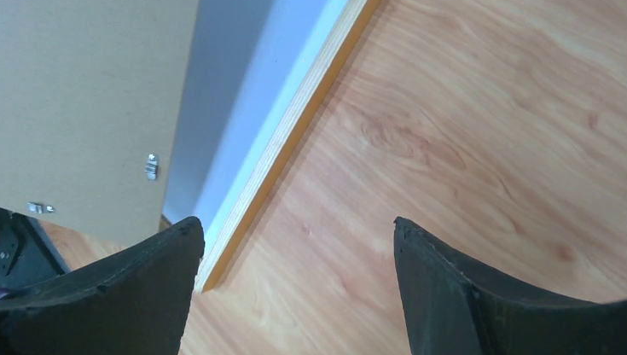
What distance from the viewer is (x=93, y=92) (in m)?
0.261

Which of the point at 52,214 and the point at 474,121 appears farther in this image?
the point at 52,214

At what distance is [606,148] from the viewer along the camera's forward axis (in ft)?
0.719

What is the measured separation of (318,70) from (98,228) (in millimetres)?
231

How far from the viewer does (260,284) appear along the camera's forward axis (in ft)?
1.070

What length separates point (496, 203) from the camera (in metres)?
0.244

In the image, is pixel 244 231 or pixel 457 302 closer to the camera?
pixel 457 302

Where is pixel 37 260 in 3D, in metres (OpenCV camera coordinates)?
(-0.369, 0.111, 0.479)

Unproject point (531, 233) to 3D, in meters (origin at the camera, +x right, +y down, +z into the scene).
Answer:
(0.140, 0.036, 0.235)

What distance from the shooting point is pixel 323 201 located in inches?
11.80

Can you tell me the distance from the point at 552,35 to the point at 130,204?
33.2cm

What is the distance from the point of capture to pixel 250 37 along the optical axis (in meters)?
0.335

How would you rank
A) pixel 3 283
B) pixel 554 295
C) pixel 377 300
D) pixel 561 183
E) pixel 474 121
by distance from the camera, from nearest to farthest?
pixel 554 295 → pixel 561 183 → pixel 474 121 → pixel 377 300 → pixel 3 283

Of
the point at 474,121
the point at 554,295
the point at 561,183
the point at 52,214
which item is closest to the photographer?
the point at 554,295

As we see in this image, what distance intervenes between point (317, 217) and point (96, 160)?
0.181 metres

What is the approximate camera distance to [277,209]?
320 mm

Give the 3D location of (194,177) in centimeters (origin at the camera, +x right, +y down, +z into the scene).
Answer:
(-11.8, 0.0, 36.0)

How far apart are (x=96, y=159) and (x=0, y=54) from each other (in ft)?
0.303

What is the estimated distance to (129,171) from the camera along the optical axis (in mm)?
288

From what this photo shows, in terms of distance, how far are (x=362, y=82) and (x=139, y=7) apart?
0.165 meters

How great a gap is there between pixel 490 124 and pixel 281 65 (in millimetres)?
172

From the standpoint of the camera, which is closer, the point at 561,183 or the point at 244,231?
the point at 561,183

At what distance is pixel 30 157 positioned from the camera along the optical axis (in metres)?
0.285
